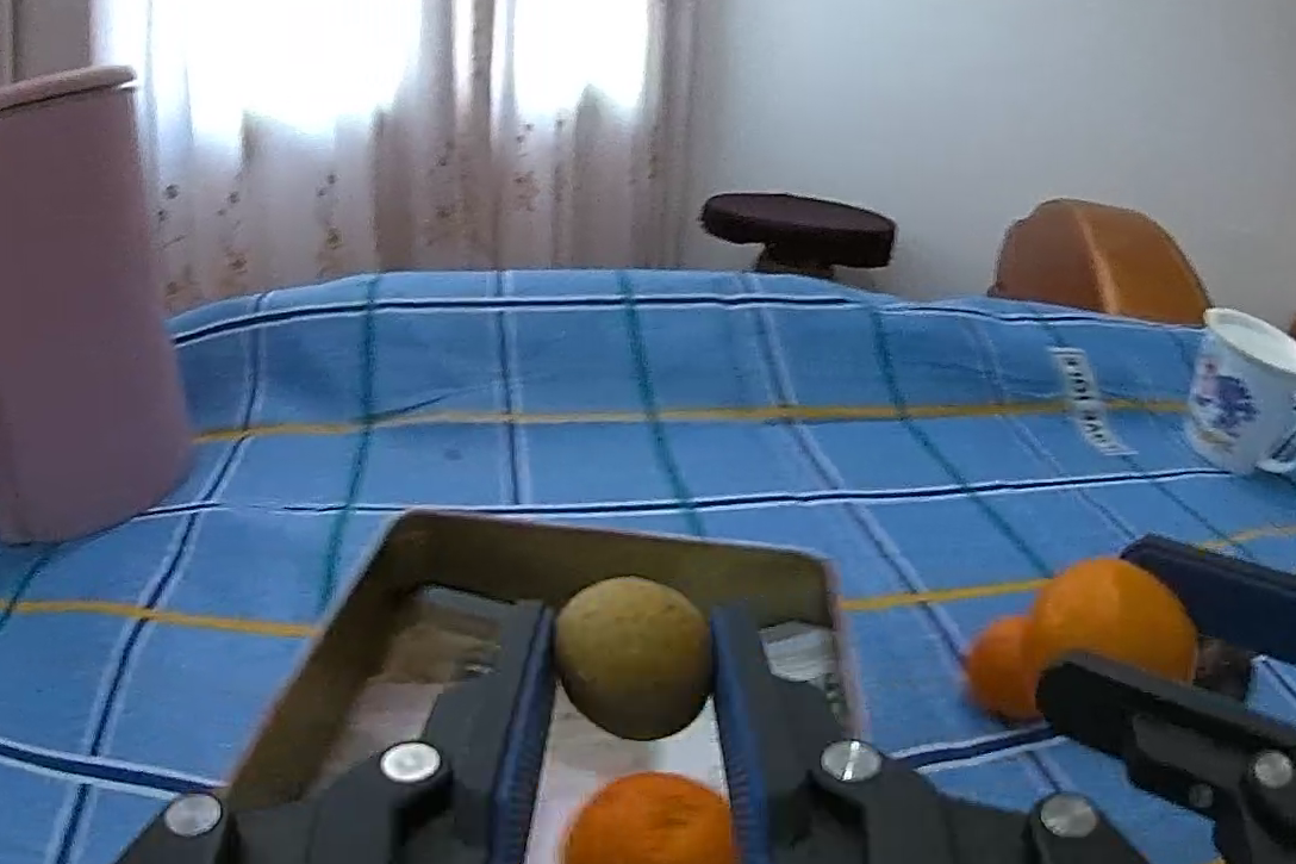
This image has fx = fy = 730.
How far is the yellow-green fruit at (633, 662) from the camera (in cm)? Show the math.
Real span: about 2.6 cm
Edge pixels: (633, 577), (633, 738)
Span in pixels = 738 - 577 = 161 px
Depth = focal length * real span / span in pixels = 730 * 2.6 / 161 = 11.8 cm
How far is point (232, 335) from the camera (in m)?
0.397
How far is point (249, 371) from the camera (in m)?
0.393
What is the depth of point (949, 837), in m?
0.063
